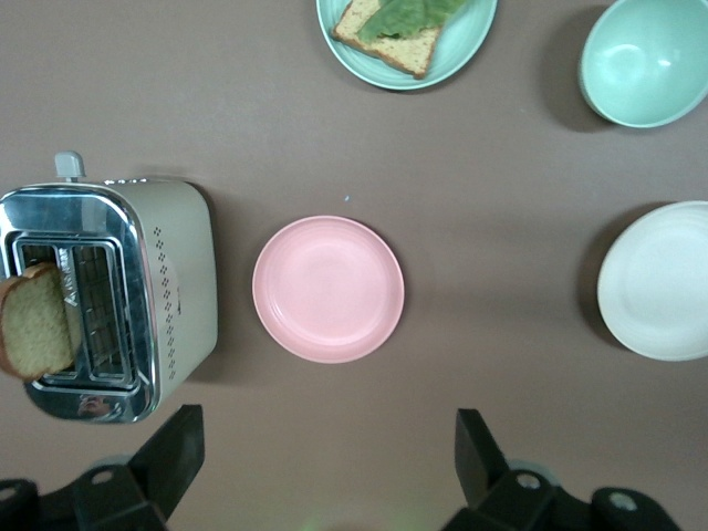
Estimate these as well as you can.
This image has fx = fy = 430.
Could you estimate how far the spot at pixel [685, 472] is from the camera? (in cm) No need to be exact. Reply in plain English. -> Maybe 60cm.
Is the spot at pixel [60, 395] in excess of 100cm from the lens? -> Nope.
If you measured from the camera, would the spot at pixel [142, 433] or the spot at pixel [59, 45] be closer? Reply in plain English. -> That's the spot at pixel [59, 45].
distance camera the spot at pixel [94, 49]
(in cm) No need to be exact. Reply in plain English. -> 53cm, roughly.
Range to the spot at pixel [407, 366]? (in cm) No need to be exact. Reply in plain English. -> The depth is 60cm.
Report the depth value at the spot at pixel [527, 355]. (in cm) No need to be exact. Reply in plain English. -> Somewhere near 58cm.
